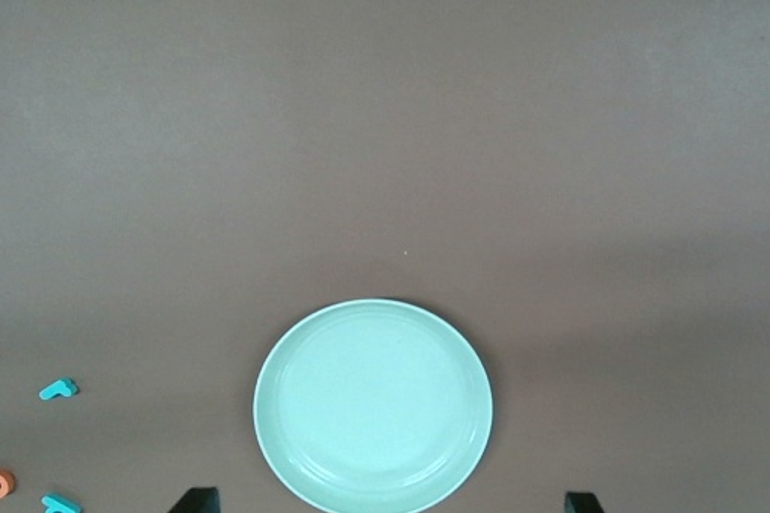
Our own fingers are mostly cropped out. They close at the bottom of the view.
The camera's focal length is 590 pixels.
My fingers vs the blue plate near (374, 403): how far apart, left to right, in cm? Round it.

left: 4

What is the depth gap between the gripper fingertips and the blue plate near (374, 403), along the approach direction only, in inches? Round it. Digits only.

13

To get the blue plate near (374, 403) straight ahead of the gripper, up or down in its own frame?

down

